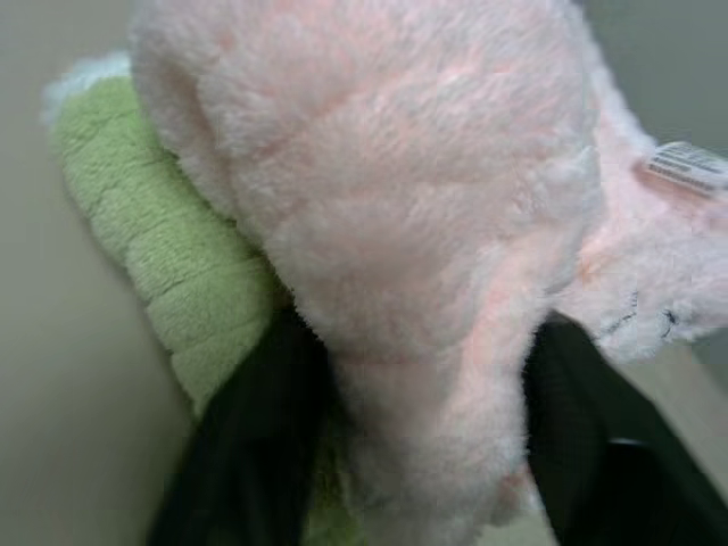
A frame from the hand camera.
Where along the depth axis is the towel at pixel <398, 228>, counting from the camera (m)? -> approx. 0.060 meters
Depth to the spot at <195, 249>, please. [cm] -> approx. 9.6 centimeters
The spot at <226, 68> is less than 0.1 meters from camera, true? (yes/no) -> yes
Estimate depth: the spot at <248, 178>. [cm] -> approx. 6.6 centimeters
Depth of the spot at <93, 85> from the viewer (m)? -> approx. 0.104 meters
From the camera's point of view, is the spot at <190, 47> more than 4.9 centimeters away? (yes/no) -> yes
